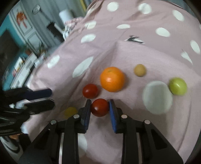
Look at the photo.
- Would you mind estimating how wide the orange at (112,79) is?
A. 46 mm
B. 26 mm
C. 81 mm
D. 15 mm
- A
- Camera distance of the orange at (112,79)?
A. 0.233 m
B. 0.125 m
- B
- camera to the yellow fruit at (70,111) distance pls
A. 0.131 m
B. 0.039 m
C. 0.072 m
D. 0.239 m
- A
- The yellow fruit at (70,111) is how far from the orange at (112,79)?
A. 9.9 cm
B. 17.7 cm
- A
